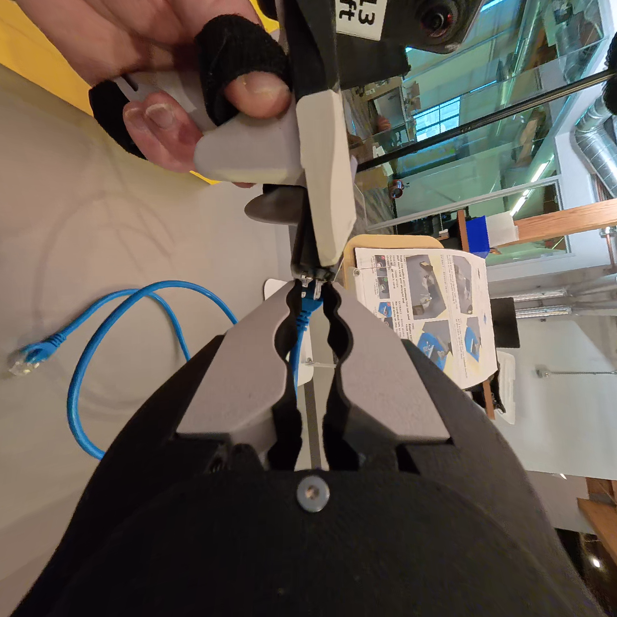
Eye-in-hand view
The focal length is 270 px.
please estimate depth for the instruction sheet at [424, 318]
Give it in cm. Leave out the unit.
51.6
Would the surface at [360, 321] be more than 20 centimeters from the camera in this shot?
no
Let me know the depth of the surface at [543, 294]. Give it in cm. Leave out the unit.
356.9
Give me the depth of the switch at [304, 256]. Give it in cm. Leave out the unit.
11.4
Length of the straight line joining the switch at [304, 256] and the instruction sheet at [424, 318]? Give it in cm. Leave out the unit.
46.3
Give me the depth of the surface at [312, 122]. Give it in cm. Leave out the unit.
8.9
